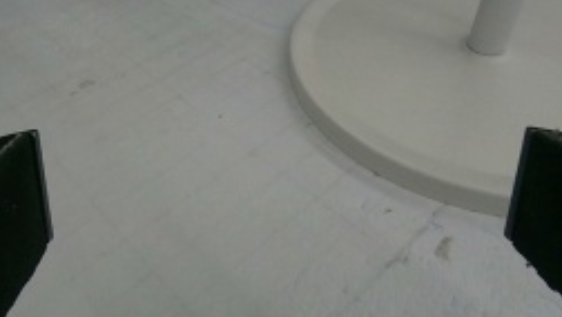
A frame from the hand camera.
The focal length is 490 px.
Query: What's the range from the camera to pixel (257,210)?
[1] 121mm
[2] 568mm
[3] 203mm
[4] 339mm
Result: 3
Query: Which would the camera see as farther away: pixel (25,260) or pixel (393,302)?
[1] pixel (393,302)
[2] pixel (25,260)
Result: 1
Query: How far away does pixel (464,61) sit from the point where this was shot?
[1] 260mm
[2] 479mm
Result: 1
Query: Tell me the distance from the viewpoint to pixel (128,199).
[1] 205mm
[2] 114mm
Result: 1
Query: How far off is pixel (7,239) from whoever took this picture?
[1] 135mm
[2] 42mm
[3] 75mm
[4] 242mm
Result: 3
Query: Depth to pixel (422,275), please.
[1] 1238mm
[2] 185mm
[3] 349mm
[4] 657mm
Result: 2
